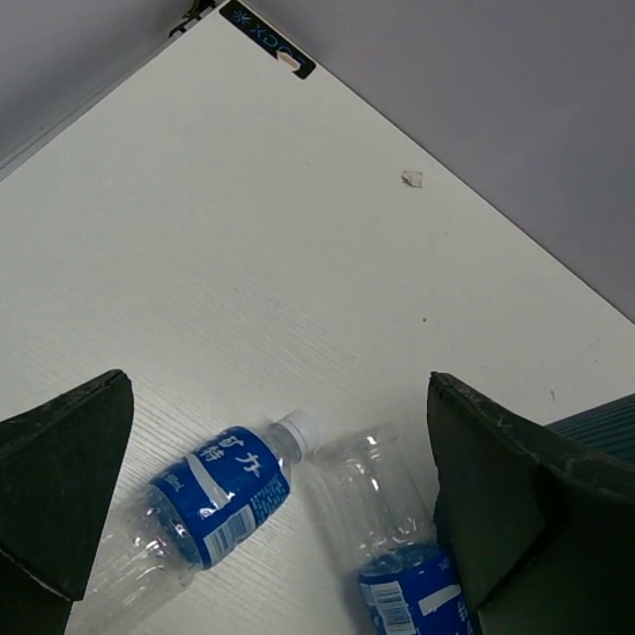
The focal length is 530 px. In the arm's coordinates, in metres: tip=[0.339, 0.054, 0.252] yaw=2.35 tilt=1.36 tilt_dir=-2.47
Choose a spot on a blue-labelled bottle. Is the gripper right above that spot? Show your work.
Blue-labelled bottle: at (208, 500)
Going straight down, the gripper lands at: (142, 484)
Gap right in the image ≈ 0.034 m
Gap up in the image ≈ -0.010 m
Image right, in the arm's axes = (cos(yaw), sin(yaw)) = (cos(2.35), sin(2.35)) = (-0.703, 0.711)
Image up, in the arm's axes = (-sin(yaw), cos(yaw)) = (-0.711, -0.703)
Move = gap right * image right + gap up * image up = 0.034 * (-0.703, 0.711) + (-0.010) * (-0.711, -0.703) = (-0.017, 0.031) m
Goal = tip + move = (0.339, 0.054) + (-0.017, 0.031) = (0.322, 0.085) m
Distance to move = sqrt((-0.017)^2 + 0.031^2) = 0.035 m
Lined up (within 0.02 m)? 0.035 >= 0.02, so no
